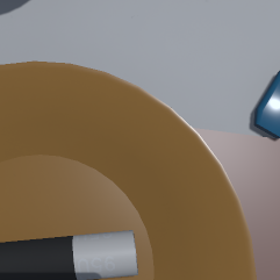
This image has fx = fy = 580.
[INFO] the battery @ 57,259 depth from viewpoint: 23.2 centimetres
[INFO] line length the plate @ 37,186 to the battery @ 57,259: 3.7 centimetres
[INFO] the plate @ 37,186 z distance from camera: 25.3 centimetres
[INFO] the spot at 108,142 to the spot at 247,249 dist: 7.0 centimetres
